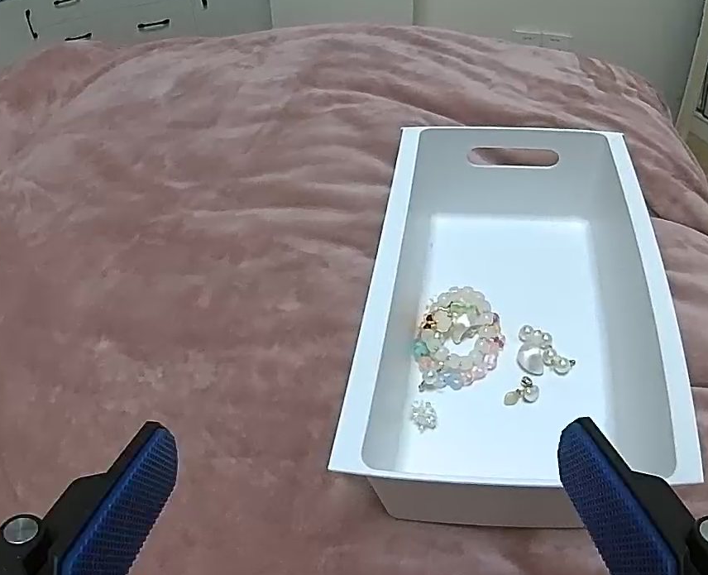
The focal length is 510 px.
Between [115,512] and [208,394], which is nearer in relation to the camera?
[115,512]

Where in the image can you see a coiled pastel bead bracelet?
(460, 338)

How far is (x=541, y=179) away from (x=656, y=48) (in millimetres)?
1223

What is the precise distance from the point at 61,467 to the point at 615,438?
40.5cm

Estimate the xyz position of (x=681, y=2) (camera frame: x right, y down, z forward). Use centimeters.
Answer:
(92.3, -80.8, 105.0)

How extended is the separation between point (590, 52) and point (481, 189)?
3.830 ft

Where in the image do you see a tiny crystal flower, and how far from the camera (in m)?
(423, 417), 0.342 m

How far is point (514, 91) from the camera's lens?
1.882 feet

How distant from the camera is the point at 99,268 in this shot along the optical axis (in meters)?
0.45

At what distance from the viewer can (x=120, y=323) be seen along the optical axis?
0.41m

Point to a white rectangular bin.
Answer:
(648, 247)

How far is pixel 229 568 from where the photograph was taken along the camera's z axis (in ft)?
0.93

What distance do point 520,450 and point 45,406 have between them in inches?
14.57

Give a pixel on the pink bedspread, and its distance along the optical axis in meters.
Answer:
[69,256], 0.461 meters

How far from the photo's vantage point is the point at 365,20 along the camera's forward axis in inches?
47.03

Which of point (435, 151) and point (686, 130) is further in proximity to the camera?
point (686, 130)

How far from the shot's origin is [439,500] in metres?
0.25

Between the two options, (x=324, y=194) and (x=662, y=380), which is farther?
(x=324, y=194)

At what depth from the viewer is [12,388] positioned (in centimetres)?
36.5

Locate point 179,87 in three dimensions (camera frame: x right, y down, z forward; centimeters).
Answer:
(-25.5, -29.0, 66.7)

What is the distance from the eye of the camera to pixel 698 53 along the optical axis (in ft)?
3.54
